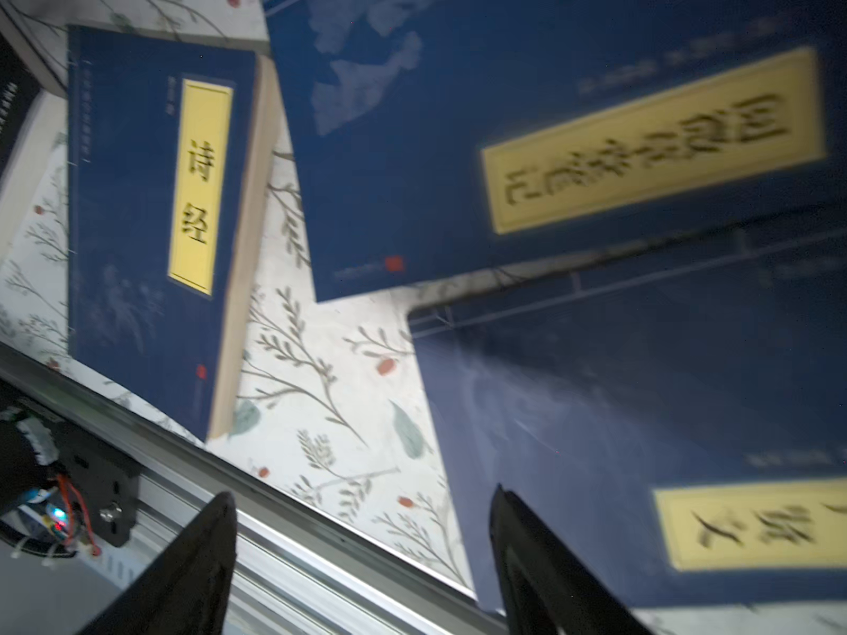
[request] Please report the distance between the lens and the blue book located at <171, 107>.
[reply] 173 mm
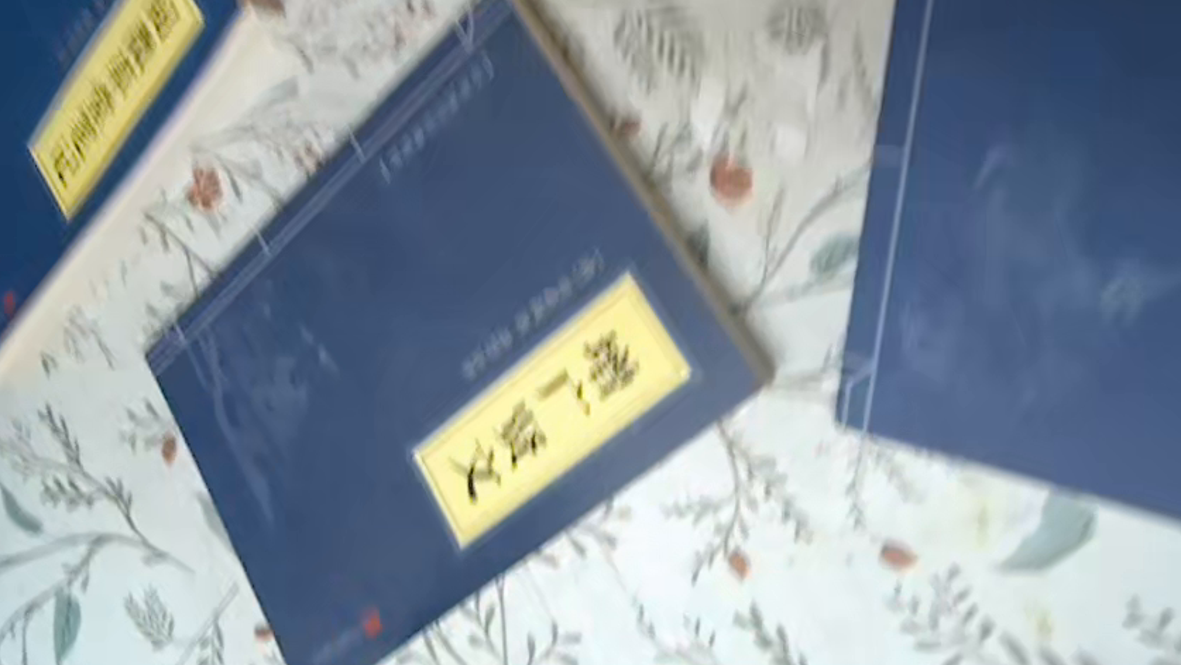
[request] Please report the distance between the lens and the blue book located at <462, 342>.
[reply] 291 mm
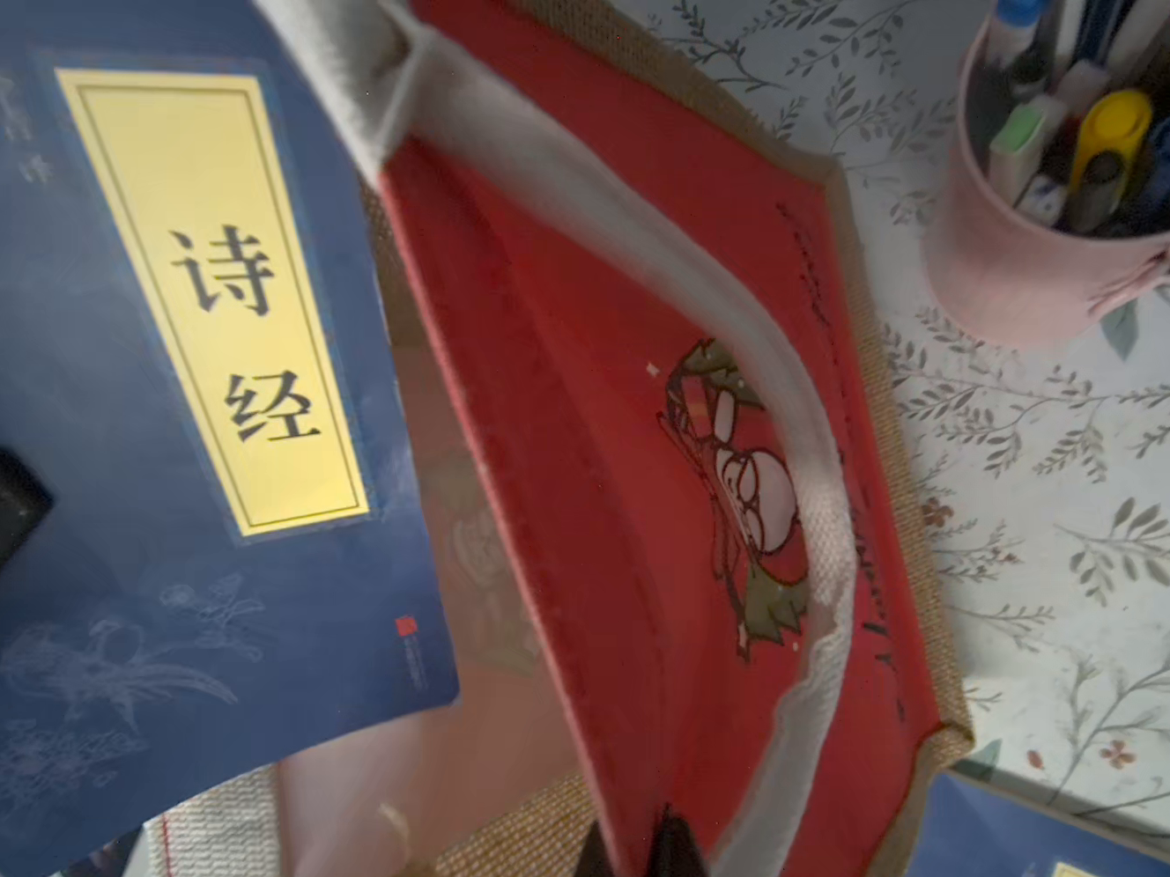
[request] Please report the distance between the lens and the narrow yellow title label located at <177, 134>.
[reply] 103 mm
